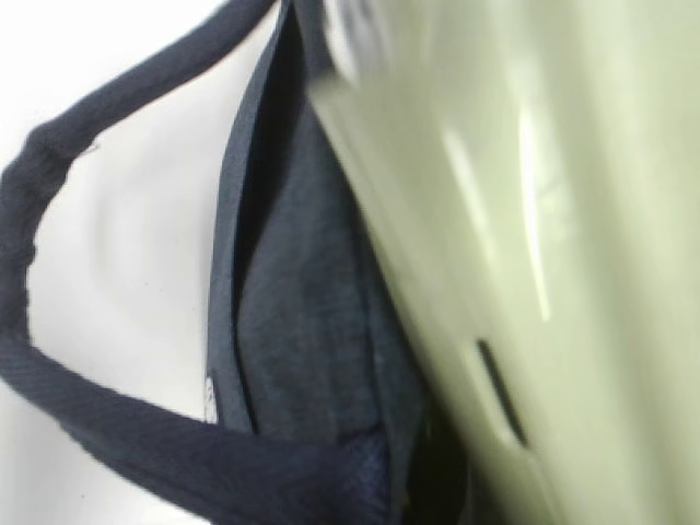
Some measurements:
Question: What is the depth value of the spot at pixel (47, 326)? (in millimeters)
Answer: 323

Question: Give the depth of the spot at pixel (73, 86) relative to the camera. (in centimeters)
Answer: 33.9

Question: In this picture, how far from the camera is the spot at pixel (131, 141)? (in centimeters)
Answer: 33.6

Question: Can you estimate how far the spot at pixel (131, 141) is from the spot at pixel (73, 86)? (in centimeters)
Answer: 5.1

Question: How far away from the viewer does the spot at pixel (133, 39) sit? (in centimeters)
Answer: 34.4

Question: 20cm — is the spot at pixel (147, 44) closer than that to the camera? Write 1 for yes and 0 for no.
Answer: 0

